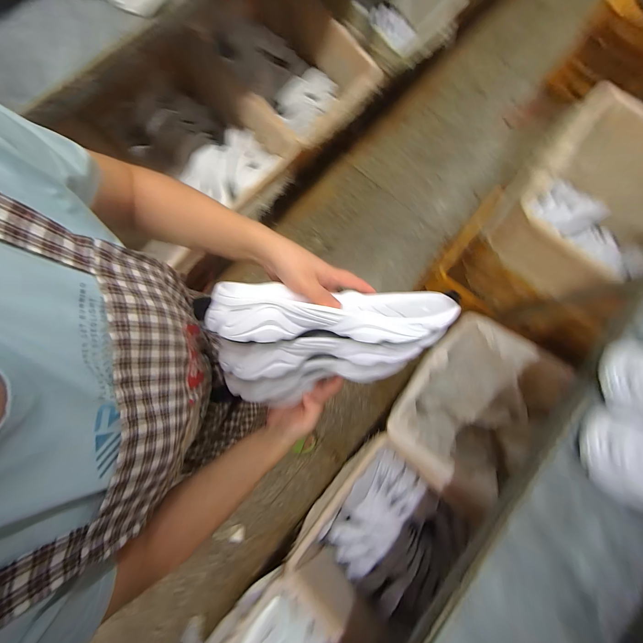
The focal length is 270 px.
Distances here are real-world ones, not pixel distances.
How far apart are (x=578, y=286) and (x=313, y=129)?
116.2cm

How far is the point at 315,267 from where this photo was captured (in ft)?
1.06

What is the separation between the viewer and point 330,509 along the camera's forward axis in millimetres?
779

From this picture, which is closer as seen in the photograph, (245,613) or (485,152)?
(245,613)

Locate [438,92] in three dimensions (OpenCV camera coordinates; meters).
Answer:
(0.727, -1.420, 1.694)

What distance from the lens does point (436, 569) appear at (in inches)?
36.35

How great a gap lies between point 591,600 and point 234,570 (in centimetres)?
128.5

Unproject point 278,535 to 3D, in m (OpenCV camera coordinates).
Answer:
(-0.185, 0.927, 1.180)

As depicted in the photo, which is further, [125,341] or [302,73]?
[302,73]

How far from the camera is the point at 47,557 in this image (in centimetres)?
16.3

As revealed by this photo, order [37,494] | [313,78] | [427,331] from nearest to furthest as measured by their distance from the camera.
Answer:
[37,494], [427,331], [313,78]

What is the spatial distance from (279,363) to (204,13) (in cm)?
159.1

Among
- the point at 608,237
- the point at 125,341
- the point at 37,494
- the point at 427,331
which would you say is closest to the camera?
the point at 37,494

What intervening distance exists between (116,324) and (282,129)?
3.410ft

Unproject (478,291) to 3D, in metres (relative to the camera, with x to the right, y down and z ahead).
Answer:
(0.554, -0.104, 0.960)

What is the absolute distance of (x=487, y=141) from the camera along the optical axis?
5.571ft

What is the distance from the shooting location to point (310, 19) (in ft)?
3.55

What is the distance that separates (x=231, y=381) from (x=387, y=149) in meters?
1.76

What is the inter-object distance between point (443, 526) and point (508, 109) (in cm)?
230.7

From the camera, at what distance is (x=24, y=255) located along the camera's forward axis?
6.84 inches

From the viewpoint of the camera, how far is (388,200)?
1.60 metres

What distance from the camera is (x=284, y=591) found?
731 mm

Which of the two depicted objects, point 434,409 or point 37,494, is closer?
point 37,494
